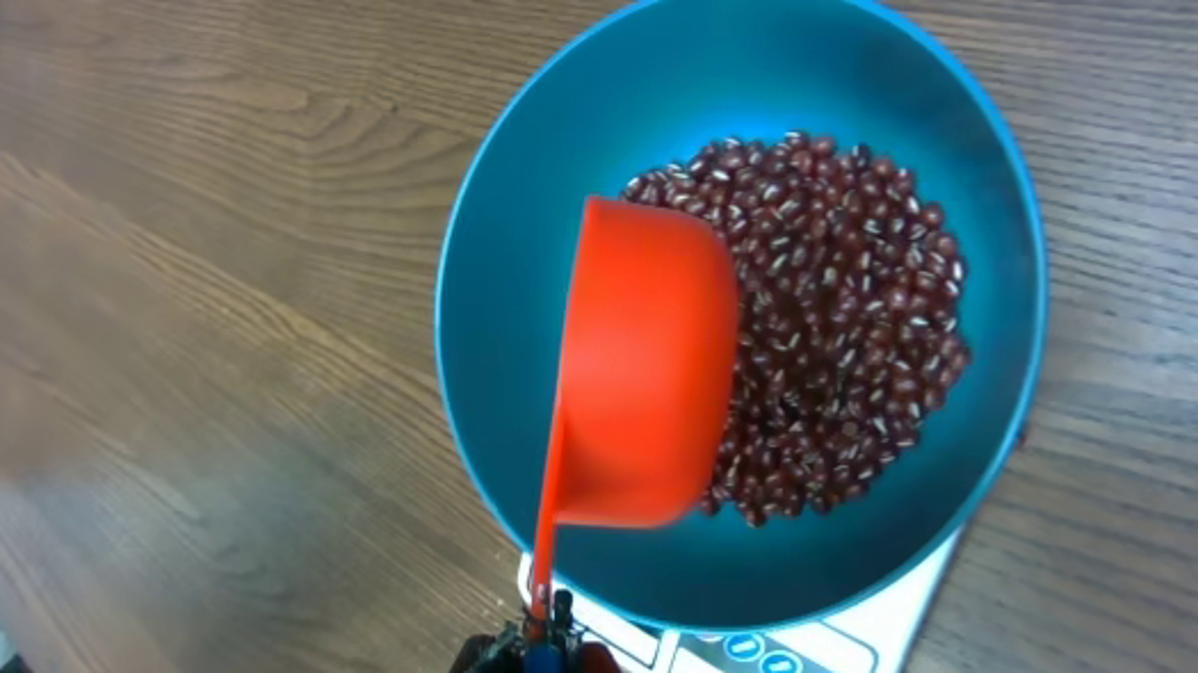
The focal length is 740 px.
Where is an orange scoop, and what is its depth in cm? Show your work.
Position in the image: (644, 384)
Opposite edges: (554, 415), (717, 438)
Span in the image = √((717 − 554)² + (438 − 415)²) = 165 px
Physical span ≈ 2.8 cm
Distance = focal length × physical span ÷ span in the image = 740 × 2.8 ÷ 165 = 12.6 cm
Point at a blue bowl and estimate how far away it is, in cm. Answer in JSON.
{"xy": [690, 71], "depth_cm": 21.6}
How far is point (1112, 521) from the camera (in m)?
0.224
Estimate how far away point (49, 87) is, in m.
0.614
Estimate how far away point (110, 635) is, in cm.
57.9
